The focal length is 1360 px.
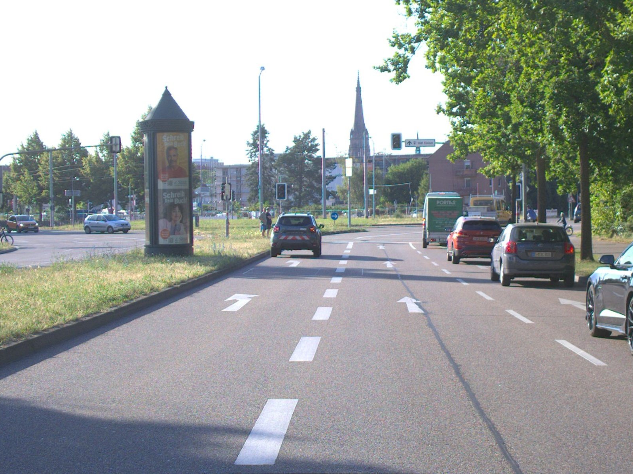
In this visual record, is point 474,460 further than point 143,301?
No

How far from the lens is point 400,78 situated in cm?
3528

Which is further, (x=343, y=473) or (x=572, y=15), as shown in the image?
(x=572, y=15)

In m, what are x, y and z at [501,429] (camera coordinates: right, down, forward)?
(1.34, 1.38, 9.79)

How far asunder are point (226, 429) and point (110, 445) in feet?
3.18

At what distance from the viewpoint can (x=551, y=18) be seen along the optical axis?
109ft

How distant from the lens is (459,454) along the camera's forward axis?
28.8 ft

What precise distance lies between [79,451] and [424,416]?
289 centimetres

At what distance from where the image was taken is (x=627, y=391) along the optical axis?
39.8 ft

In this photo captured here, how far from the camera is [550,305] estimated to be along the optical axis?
956 inches

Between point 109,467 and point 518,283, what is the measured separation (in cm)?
2313

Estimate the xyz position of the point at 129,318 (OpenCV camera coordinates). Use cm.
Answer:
(-276, 120, 1996)

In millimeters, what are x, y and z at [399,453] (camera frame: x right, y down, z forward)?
(545, 1413, 8887)

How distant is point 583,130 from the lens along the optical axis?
39.3 metres

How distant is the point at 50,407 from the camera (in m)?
10.9

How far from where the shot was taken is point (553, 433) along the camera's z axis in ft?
31.9

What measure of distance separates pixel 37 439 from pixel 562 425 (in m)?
3.84

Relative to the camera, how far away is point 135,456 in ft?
28.7

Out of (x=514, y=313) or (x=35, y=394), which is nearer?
(x=35, y=394)

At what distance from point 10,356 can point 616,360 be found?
641 cm

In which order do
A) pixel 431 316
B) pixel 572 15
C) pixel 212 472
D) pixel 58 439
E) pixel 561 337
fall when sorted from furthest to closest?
pixel 572 15 → pixel 431 316 → pixel 561 337 → pixel 58 439 → pixel 212 472

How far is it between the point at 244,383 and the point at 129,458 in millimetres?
3894

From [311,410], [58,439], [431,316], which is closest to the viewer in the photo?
[58,439]
